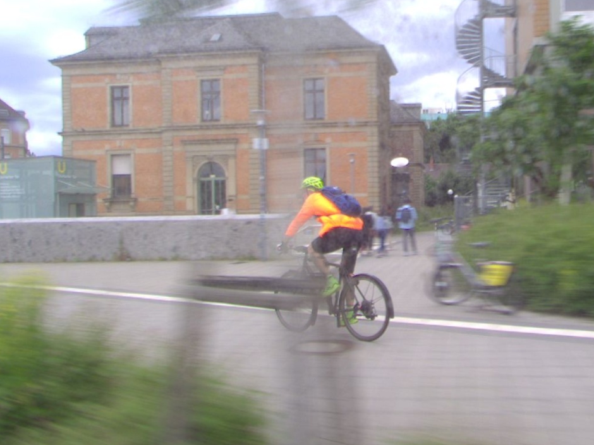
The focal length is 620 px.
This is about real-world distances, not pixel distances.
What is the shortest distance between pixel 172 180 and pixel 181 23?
3718cm

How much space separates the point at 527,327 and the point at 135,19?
581cm

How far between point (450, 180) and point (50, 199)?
182ft

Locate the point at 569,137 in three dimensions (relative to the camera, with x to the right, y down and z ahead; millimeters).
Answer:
(5400, -1625, 11665)

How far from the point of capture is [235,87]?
125 ft

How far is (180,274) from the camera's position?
49.3ft

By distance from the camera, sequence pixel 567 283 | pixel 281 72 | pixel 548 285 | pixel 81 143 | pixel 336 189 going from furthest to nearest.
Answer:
pixel 81 143 → pixel 548 285 → pixel 567 283 → pixel 336 189 → pixel 281 72

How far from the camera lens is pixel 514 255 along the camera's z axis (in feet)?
28.4

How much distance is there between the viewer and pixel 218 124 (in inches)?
1510

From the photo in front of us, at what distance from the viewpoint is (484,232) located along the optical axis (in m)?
10.5

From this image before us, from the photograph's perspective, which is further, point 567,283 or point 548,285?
point 548,285

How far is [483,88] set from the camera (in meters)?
30.6

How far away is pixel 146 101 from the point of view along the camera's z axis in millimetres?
40520

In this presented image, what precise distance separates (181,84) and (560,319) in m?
34.6

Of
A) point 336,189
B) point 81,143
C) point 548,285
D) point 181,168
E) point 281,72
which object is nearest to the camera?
point 281,72

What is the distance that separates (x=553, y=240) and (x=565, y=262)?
0.32 m

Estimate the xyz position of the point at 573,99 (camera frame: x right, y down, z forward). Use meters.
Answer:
(5.52, -2.39, 11.72)

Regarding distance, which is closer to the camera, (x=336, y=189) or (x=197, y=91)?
(x=336, y=189)

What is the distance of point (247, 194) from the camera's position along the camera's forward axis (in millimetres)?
37963

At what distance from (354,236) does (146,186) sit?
116ft

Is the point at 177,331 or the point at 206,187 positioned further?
the point at 206,187

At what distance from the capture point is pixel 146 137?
40515 mm

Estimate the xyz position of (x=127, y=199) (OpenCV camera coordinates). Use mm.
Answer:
(-10249, -1393, 40813)
